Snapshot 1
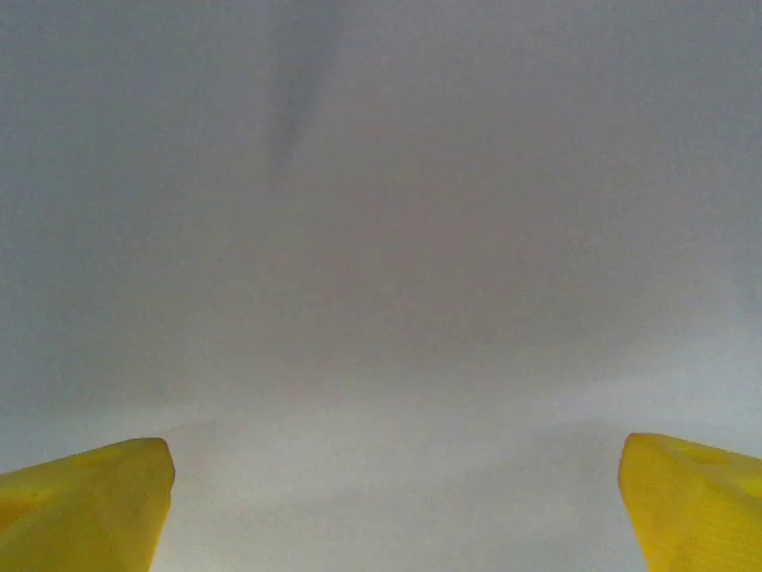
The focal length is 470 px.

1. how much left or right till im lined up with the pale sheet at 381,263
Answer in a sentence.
The horizontal offset in the image from the tool tip to the pale sheet at 381,263 is 0.3 centimeters to the left.
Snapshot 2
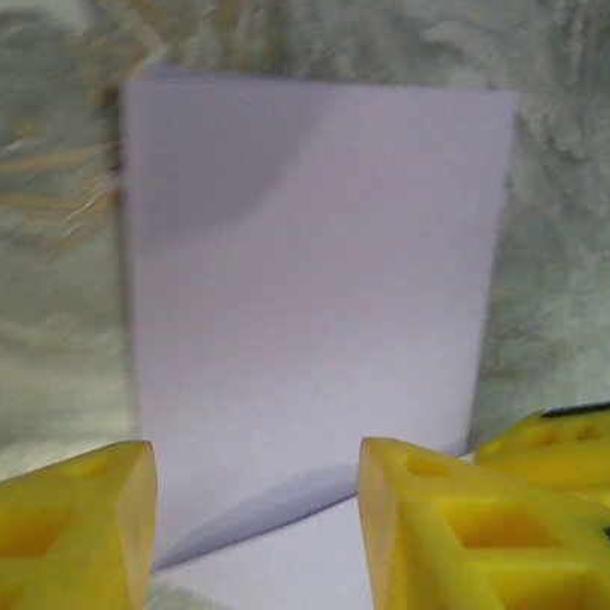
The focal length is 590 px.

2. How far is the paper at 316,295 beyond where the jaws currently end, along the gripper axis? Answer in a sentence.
In the gripper's forward direction, the gap from the tips to the paper at 316,295 measures 5.8 centimeters.
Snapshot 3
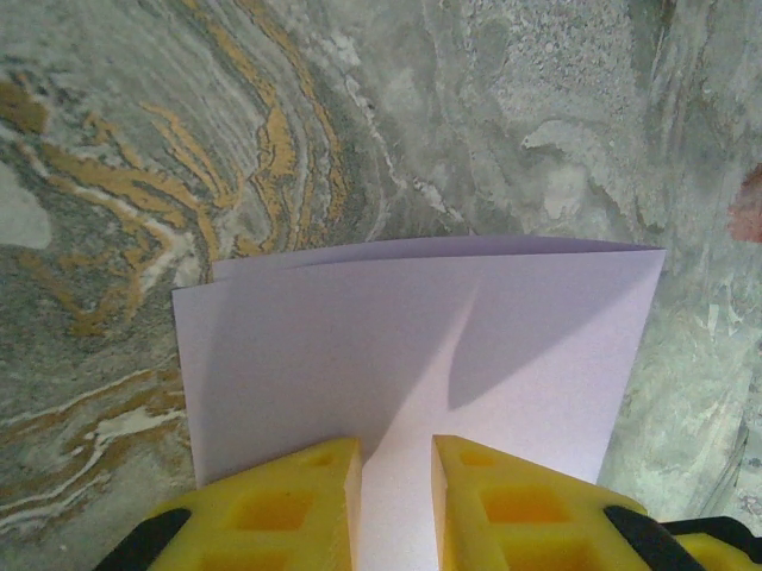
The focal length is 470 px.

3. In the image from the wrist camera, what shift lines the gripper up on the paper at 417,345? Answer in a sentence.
Along its own axes, the gripper should go toward the paper at 417,345 by 0.5 centimeters to the right and 1.8 centimeters up.
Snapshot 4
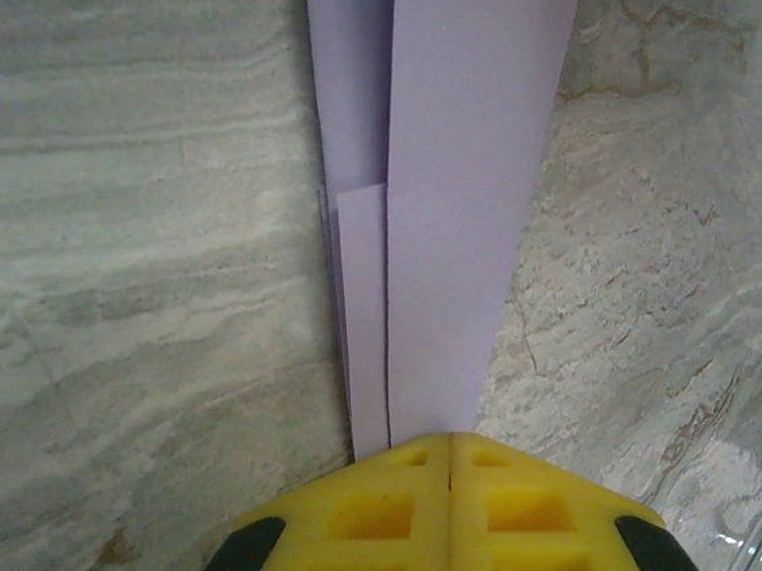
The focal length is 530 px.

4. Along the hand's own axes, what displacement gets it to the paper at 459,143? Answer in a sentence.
The gripper-frame move from the fingertips to the paper at 459,143 is 0.2 centimeters to the right, 5.2 centimeters up and 1.8 centimeters forward.
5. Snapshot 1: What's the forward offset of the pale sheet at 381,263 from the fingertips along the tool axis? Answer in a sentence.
Projected onto the approach axis, the distance from the fingertips to the pale sheet at 381,263 comes to 2.2 centimeters.
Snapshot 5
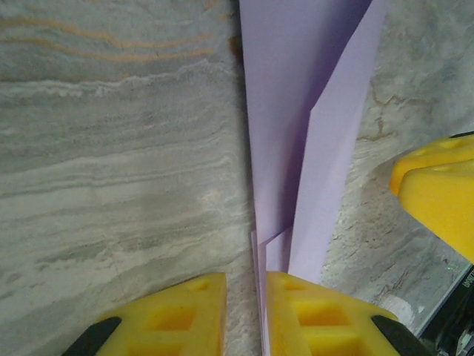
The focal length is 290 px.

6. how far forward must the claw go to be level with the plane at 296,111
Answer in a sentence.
In the gripper's forward direction, the gap from the tips to the plane at 296,111 measures 3.1 centimeters.
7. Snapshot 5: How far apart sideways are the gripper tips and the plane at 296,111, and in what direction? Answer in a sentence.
With respect to the gripper tips, the lateral displacement of the plane at 296,111 is 1.7 centimeters to the right.
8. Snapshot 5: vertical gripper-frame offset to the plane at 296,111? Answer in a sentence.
The TCP, moving up or down in the tool frame to center on the plane at 296,111, needs to go 4.9 centimeters up.
